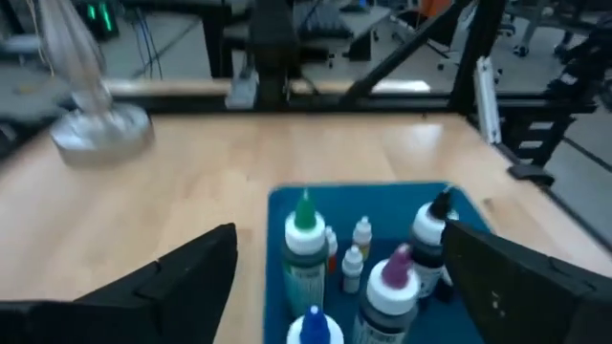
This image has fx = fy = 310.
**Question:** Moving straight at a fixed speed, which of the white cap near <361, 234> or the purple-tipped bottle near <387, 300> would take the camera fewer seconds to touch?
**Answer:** the purple-tipped bottle

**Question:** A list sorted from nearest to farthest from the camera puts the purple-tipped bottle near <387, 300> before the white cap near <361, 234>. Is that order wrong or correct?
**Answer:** correct

